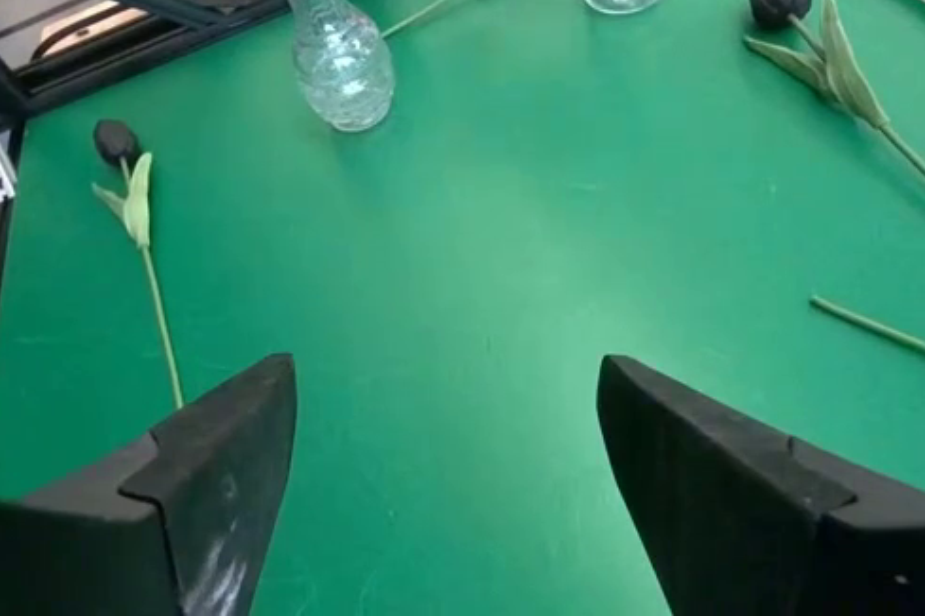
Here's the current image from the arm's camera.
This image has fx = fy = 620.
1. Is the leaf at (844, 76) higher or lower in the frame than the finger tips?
higher
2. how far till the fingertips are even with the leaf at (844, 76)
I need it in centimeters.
30.2 centimetres
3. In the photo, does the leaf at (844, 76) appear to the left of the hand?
no
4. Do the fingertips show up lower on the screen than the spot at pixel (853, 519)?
no
